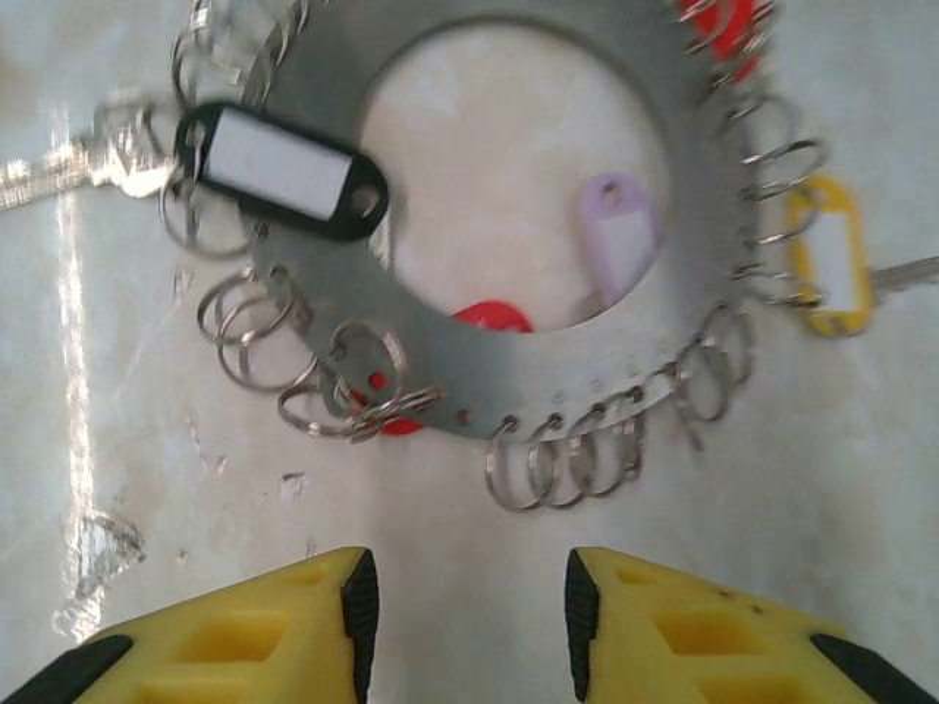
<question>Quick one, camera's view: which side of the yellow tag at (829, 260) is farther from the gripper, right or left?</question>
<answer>right</answer>
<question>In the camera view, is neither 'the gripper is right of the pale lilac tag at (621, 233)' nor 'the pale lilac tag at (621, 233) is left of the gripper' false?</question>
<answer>no</answer>
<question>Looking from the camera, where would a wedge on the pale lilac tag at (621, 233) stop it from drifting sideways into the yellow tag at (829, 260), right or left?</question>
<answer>right</answer>
